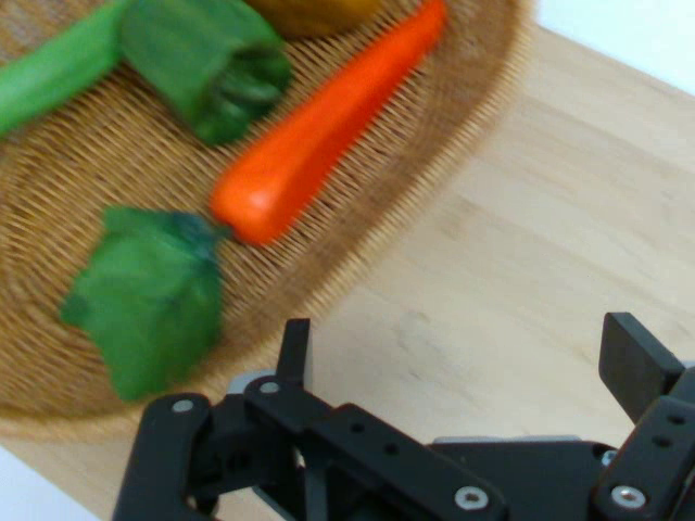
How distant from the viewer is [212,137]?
357mm

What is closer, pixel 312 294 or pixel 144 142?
pixel 312 294

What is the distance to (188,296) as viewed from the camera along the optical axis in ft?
1.045

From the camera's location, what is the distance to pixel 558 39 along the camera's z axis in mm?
386

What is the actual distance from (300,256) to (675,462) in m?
0.264

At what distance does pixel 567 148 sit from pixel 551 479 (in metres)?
0.288

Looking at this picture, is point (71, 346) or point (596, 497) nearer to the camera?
point (596, 497)

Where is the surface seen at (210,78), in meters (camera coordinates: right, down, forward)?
(-0.068, -0.089, 0.323)

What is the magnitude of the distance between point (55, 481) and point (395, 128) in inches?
10.00

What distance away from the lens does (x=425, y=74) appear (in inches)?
14.86

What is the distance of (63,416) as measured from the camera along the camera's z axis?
31.1cm

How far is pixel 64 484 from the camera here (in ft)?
1.062

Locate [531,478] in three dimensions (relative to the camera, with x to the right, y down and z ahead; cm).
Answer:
(3.0, 3.6, 10.8)

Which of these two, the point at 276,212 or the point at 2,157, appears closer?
the point at 276,212

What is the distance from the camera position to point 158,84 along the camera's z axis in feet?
1.076

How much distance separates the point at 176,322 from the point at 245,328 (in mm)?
38

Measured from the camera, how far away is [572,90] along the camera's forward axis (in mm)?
375

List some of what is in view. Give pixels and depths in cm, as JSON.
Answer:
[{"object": "orange carrot", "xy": [326, 130], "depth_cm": 33.8}]
